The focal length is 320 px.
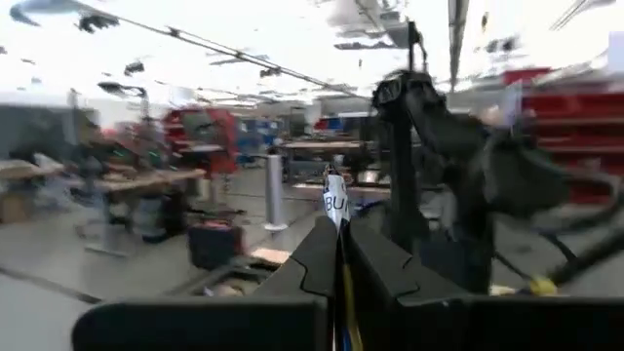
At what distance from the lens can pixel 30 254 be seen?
11.551 ft

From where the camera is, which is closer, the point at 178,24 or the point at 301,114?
the point at 178,24

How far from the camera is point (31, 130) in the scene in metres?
3.940

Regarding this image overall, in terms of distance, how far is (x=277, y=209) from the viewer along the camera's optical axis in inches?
152.82

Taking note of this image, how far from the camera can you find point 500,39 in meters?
4.316

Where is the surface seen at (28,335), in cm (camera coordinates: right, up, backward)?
(-201.7, -110.8, -221.2)

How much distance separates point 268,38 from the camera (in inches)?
195.17

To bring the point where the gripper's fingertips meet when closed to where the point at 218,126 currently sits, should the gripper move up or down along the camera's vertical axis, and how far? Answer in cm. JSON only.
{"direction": "up", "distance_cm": 79.0}

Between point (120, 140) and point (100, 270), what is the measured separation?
1410 mm

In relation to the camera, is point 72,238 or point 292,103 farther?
point 292,103

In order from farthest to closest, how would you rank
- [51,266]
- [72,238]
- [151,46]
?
[151,46]
[72,238]
[51,266]

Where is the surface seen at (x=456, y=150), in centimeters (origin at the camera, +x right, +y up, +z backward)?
(15.6, 3.1, -34.5)

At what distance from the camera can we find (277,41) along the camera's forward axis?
199.34 inches

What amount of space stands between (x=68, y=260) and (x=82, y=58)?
2706mm

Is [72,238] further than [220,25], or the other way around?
[220,25]

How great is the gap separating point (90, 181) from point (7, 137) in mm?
1489

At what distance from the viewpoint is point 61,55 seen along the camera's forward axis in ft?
13.418

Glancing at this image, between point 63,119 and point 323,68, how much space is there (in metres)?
3.747

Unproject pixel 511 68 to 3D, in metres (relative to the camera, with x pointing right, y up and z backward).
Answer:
(2.740, 1.534, -4.348)

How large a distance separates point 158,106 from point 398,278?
554.4 centimetres

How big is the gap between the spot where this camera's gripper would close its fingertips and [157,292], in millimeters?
3128

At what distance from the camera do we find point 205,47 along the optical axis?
4.803 meters

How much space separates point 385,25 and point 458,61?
46.19 inches

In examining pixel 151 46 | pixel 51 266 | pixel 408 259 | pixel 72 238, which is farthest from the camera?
pixel 151 46

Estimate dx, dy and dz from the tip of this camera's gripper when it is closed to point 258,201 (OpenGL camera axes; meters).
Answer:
(-0.867, -0.326, -4.779)

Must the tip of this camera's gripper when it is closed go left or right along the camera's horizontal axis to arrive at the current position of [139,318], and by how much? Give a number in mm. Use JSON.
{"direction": "left", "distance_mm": 30}

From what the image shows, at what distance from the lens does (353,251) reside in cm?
8.6
